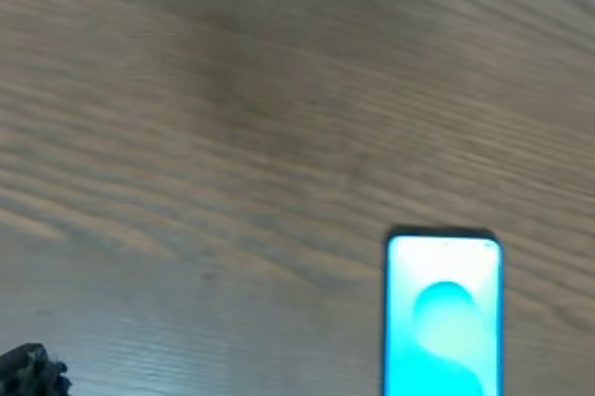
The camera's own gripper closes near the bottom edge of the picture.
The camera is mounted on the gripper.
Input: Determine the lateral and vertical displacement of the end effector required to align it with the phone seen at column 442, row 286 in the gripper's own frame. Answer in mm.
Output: 64 millimetres to the right and 139 millimetres down
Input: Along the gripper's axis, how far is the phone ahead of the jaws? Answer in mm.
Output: 217 millimetres
